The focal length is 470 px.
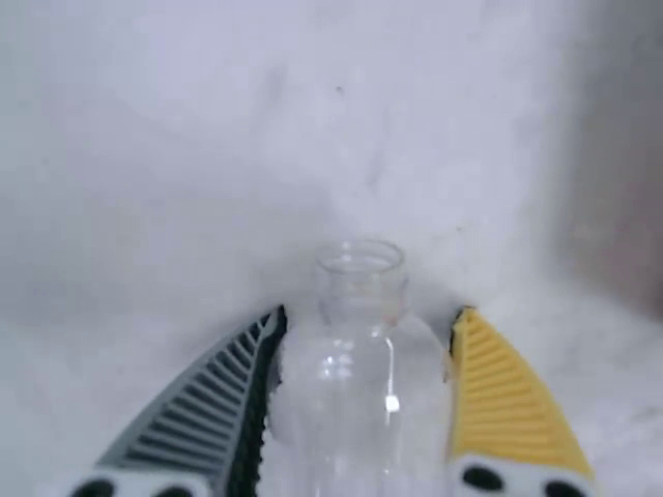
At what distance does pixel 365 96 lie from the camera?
0.330 ft

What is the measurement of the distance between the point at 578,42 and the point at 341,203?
0.059m

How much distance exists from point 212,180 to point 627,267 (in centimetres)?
10.0

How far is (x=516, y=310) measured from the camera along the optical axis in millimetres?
117

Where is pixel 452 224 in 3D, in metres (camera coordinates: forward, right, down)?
(0.110, 0.028, -0.006)

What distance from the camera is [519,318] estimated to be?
0.388ft

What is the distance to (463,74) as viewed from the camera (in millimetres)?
99

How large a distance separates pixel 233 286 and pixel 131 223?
28 millimetres

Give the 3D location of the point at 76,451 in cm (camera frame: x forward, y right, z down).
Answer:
(13.6, -7.5, 5.8)

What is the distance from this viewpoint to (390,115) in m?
0.102

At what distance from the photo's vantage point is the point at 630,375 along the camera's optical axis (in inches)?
4.85

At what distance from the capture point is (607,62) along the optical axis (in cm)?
9.7

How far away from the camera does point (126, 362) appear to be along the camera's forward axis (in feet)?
0.410

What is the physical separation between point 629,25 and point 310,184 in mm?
73
